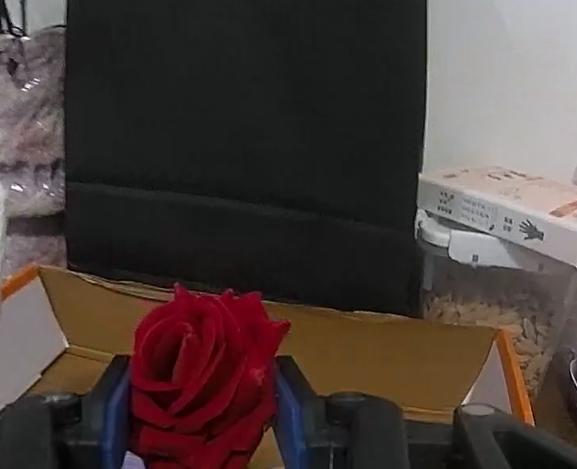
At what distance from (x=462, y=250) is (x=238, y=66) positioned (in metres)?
0.178

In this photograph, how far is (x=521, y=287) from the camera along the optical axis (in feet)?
1.195

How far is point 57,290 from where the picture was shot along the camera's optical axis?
1.342 feet

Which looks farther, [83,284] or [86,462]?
[83,284]

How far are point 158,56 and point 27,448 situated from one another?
0.338m

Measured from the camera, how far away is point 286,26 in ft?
1.123

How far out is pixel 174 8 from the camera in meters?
0.360

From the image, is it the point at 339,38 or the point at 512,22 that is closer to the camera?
the point at 339,38

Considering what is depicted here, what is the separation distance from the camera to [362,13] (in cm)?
32.3

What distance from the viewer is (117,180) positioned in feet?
1.344

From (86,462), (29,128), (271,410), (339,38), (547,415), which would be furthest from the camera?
(29,128)

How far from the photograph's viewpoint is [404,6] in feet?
1.022

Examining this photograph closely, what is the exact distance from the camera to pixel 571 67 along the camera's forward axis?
0.404m

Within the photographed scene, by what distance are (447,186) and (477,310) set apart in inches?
3.31

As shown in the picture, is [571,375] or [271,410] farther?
[571,375]

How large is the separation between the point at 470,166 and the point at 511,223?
12.7 centimetres

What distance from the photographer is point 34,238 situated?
1.493 ft

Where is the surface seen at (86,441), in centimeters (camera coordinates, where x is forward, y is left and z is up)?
(9.0, 3.2, -3.4)

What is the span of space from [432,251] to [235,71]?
166 millimetres

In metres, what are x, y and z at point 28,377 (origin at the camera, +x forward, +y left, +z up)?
(0.380, 0.180, -0.102)

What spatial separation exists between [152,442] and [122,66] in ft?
1.038

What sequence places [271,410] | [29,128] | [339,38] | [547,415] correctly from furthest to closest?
[29,128]
[547,415]
[339,38]
[271,410]

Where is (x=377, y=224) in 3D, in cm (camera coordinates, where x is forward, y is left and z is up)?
(36.0, -5.4, 0.6)
